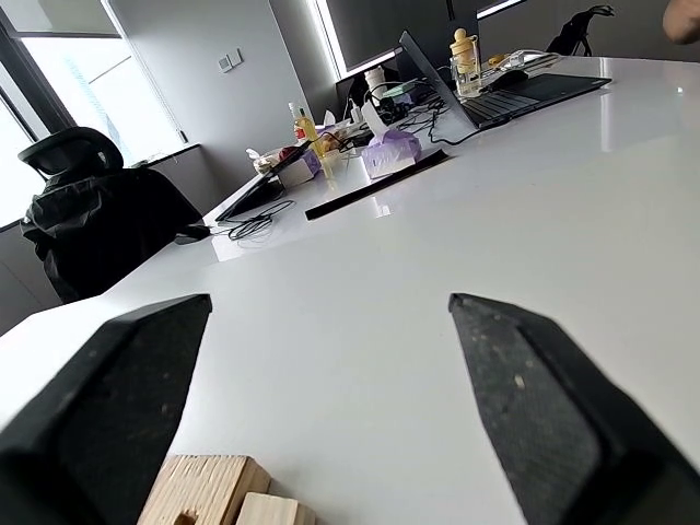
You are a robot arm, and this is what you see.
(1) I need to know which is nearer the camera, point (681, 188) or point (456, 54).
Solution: point (681, 188)
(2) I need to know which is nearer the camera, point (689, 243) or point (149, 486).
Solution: point (149, 486)
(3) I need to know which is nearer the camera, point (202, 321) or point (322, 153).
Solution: point (202, 321)
